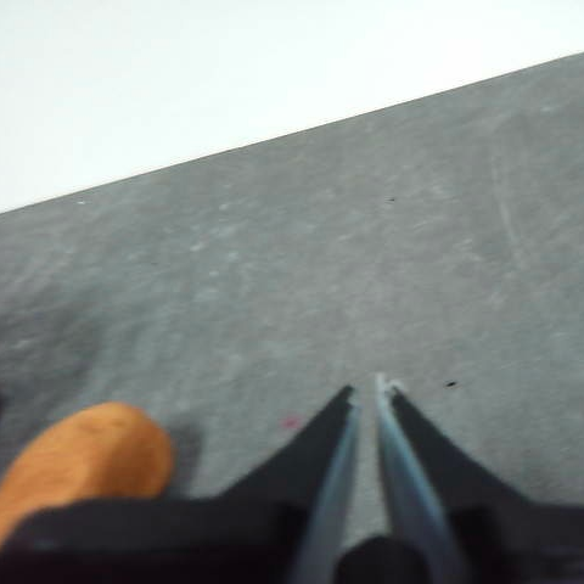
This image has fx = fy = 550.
The roundish orange-brown potato @ (79, 467) sideways from the fingers: how far? Reply in plain English.
About 12.4 cm left, I think.

you need to point at the roundish orange-brown potato @ (79, 467) - up or down in your camera picture? Reply in plain English.
The answer is down.

Along the approach axis, how far is the roundish orange-brown potato @ (79, 467) ahead of the jaws? Reply in plain English.
7.5 cm forward.

